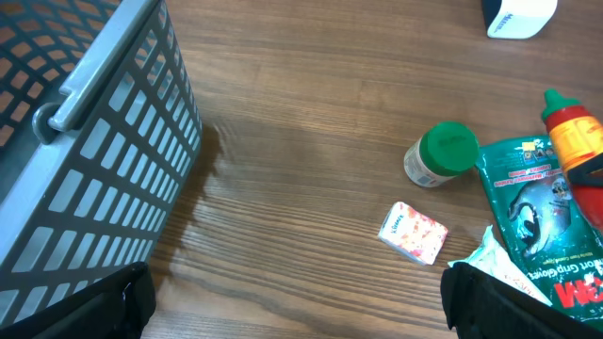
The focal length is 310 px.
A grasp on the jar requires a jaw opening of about 6.5 centimetres.
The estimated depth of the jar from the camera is 36.9 centimetres.
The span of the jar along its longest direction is 10.0 centimetres.
